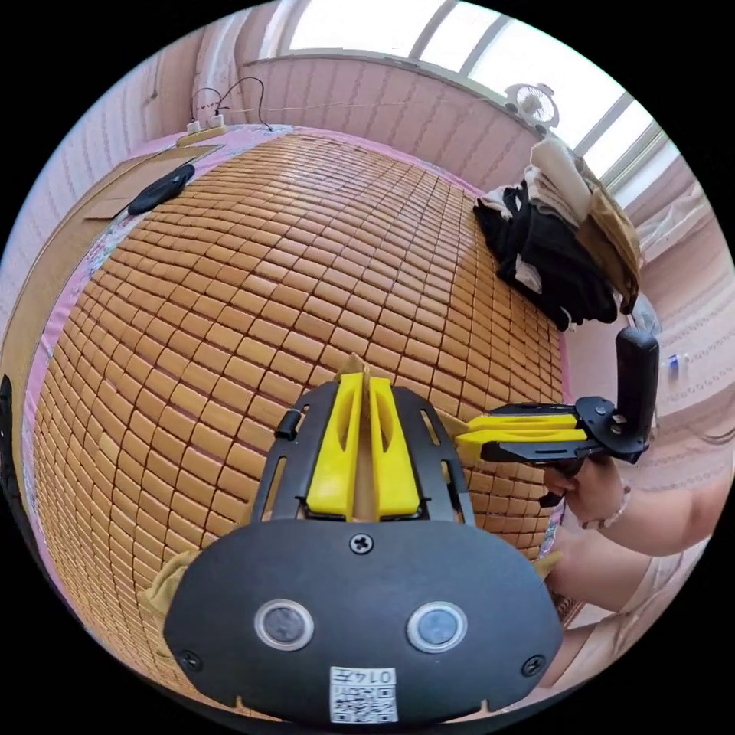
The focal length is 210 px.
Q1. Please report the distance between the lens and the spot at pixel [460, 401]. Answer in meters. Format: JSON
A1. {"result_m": 0.218}

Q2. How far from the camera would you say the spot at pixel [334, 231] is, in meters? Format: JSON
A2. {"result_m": 0.247}

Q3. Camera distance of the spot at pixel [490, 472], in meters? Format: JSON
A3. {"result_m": 0.205}

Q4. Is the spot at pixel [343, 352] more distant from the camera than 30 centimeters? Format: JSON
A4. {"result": false}

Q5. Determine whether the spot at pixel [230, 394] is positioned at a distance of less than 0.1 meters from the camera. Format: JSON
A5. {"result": false}

